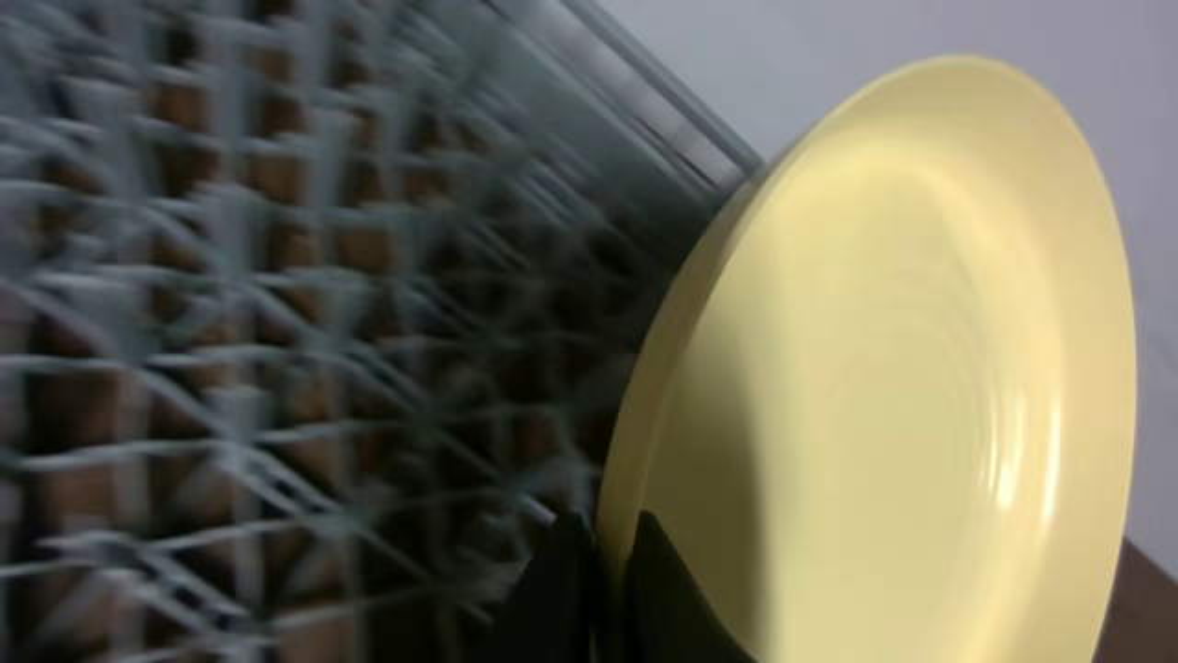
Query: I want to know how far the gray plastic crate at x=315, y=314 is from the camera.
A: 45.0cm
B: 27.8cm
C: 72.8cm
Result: B
